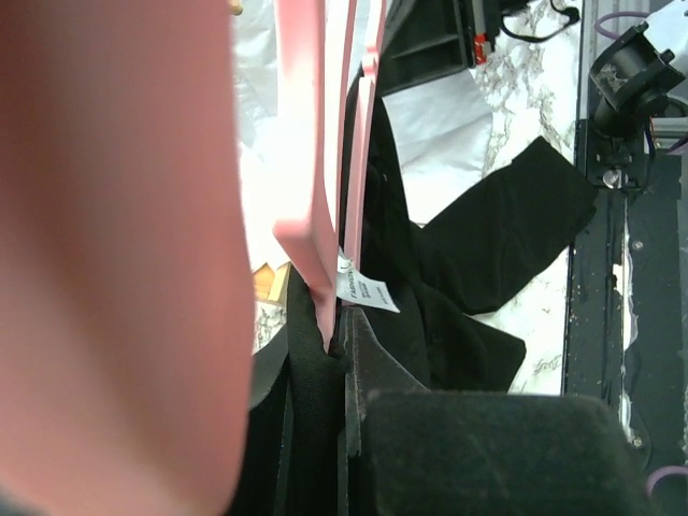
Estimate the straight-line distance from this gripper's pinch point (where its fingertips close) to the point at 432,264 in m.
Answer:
0.42

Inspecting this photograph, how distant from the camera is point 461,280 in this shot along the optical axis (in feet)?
1.81

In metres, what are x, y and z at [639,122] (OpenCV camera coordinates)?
(0.375, -0.183, 0.537)

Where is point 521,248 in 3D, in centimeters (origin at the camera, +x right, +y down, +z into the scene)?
(23.2, -2.0, 56.0)

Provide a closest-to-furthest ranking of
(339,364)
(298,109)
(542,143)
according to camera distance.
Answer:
(298,109) < (339,364) < (542,143)

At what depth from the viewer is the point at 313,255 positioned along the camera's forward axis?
0.09m

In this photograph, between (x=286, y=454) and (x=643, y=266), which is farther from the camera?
(x=643, y=266)

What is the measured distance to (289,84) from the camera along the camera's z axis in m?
0.08

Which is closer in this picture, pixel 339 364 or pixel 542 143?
pixel 339 364

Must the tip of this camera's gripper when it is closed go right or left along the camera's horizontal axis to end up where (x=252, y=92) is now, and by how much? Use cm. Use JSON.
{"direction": "left", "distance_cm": 12.7}

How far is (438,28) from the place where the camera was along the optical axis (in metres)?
0.30

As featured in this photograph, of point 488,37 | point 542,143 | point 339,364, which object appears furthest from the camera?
point 542,143

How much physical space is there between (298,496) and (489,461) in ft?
0.25

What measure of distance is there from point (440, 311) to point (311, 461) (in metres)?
0.46

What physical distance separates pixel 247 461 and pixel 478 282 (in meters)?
0.53

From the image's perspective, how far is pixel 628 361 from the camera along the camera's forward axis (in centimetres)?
50.2

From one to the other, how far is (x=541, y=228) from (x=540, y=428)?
59.2 cm

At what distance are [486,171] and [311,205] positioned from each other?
1.943 feet

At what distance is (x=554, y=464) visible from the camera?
0.03 meters

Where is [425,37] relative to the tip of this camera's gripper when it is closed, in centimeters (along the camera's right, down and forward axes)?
(6.3, -18.1, 15.1)

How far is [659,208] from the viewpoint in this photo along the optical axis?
54.7 cm

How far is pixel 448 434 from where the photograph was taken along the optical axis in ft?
0.10

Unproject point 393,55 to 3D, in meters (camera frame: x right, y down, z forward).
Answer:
(0.033, -0.152, 0.305)

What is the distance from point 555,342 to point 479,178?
247 millimetres

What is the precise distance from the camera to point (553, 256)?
0.56 metres

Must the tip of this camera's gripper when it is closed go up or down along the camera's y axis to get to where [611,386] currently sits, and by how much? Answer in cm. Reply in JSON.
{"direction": "down", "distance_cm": 12.9}

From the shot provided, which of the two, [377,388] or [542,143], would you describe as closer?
[377,388]
